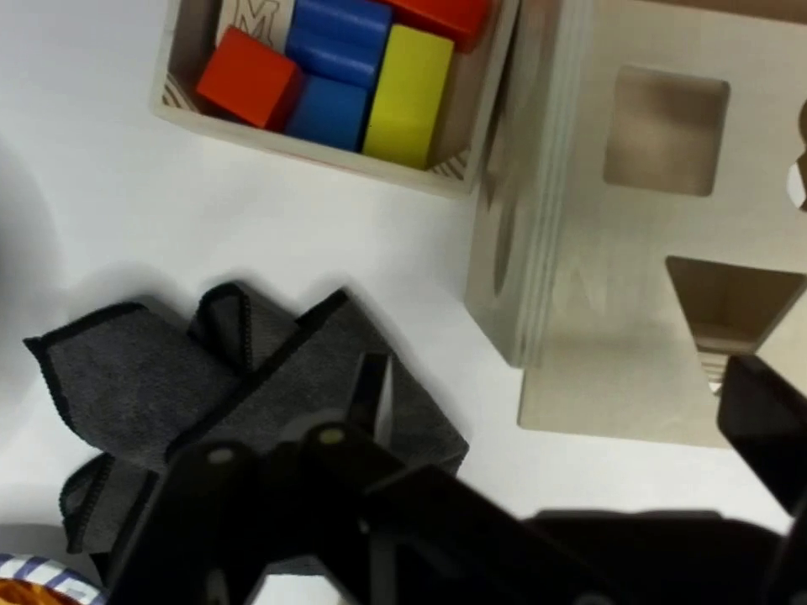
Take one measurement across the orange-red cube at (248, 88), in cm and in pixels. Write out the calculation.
True size ≈ 3.0 cm
Opposite edges: (233, 114), (271, 49)
Size in the image = √((271 - 233)² + (114 - 49)²) = 75 px
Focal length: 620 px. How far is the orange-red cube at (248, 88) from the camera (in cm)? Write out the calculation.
Depth = focal length × true size / size in the image = 620 × 3.0 / 75 = 24.8 cm
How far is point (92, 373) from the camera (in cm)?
28.7
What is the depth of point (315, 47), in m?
0.266
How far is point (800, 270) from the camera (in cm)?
19.3
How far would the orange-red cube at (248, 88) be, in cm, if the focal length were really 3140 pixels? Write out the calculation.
Depth = focal length × true size / size in the image = 3140 × 3.0 / 75 = 125.6 cm
